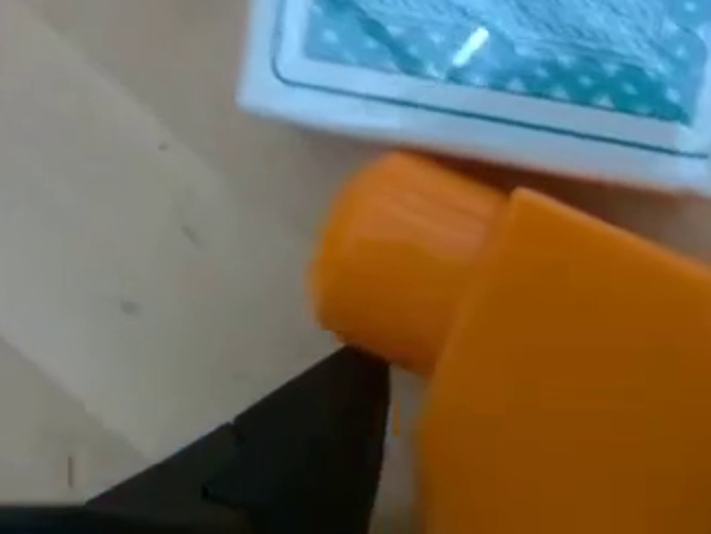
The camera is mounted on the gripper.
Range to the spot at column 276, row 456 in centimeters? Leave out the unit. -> 6.9
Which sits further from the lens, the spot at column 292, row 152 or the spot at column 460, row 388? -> spot at column 292, row 152
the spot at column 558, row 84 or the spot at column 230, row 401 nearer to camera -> spot at column 558, row 84
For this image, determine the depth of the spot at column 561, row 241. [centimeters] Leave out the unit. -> 7.4
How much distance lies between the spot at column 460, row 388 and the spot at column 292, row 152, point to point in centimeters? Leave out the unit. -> 5.1
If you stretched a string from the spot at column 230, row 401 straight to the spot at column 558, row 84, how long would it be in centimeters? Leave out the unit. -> 7.3
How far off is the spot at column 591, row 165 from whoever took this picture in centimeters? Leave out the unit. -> 8.5
